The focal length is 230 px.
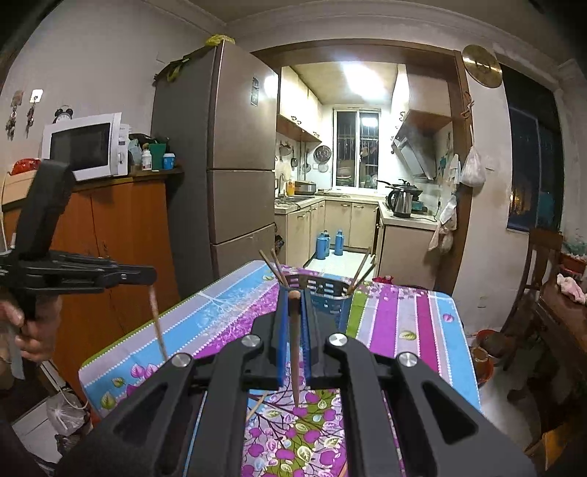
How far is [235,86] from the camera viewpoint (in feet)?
2.96

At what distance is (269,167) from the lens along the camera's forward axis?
134.9cm

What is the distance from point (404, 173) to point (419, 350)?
328.0cm

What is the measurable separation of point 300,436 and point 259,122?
4.457 feet

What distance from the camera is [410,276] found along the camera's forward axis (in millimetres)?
1671

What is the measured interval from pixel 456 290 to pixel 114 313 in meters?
2.03

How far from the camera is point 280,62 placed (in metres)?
1.43

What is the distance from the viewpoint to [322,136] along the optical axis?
3.33 metres

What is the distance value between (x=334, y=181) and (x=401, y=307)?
10.825ft

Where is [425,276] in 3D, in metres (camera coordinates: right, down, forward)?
(1.076, 0.278, 1.629)

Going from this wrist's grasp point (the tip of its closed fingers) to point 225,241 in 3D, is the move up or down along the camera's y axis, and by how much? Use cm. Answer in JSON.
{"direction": "up", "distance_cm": 4.5}

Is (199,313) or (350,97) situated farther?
(350,97)

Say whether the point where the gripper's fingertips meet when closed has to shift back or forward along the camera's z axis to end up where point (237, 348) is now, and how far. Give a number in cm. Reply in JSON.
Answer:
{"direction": "back", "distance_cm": 5.6}

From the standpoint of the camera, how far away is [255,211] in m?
1.28

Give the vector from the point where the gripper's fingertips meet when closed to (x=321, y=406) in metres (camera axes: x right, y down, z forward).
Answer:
(0.044, 0.239, 0.175)

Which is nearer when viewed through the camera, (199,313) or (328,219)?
(199,313)

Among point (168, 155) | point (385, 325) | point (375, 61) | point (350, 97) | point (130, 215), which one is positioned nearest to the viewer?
point (385, 325)

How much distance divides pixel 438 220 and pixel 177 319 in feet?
6.34

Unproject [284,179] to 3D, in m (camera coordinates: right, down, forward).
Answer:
(-0.144, -0.872, 3.025)

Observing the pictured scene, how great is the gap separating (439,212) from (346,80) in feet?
6.30

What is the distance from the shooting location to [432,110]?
126.0cm

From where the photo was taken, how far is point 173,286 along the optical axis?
42.40 inches

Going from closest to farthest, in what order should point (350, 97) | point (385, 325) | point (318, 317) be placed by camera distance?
point (318, 317) < point (385, 325) < point (350, 97)

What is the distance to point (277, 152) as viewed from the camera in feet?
9.14

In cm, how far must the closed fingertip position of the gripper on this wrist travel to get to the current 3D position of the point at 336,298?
28.1

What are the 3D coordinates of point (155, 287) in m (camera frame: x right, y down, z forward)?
(-0.700, 0.224, 0.962)

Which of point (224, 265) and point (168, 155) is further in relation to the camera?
point (224, 265)
